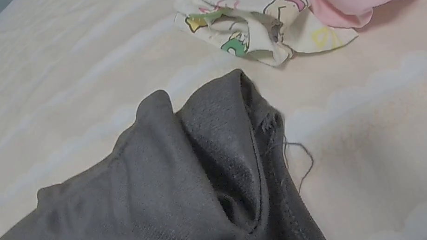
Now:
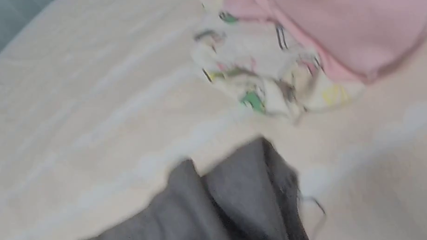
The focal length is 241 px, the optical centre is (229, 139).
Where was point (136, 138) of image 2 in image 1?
[112, 91]
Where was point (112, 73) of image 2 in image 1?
[93, 32]
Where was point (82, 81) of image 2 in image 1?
[63, 43]
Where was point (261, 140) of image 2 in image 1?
[240, 73]
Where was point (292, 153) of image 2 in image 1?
[277, 97]
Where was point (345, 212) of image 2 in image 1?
[336, 159]
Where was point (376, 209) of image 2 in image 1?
[371, 156]
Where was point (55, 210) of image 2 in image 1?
[27, 172]
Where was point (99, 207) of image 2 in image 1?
[70, 164]
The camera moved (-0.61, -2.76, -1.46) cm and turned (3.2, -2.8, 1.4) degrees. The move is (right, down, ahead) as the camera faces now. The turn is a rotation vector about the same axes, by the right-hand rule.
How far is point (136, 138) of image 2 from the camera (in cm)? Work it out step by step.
Same point in image 1: (112, 91)
Lens distortion: too large to triangulate
Estimated depth ≈ 21.9 cm
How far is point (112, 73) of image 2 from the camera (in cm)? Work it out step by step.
Same point in image 1: (93, 32)
Lens distortion: too large to triangulate
Estimated depth ≈ 28.8 cm
